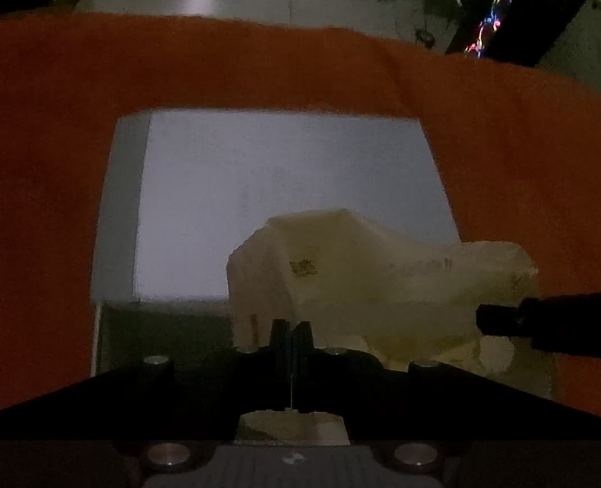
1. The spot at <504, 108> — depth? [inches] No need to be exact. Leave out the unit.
24
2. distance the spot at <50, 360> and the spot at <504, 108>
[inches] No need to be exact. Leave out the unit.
28
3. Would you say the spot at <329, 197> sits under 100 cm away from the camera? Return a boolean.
true
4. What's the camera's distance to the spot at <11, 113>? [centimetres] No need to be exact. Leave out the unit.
43
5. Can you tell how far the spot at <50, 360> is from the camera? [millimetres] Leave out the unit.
328
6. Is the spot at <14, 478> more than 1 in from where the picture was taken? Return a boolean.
true
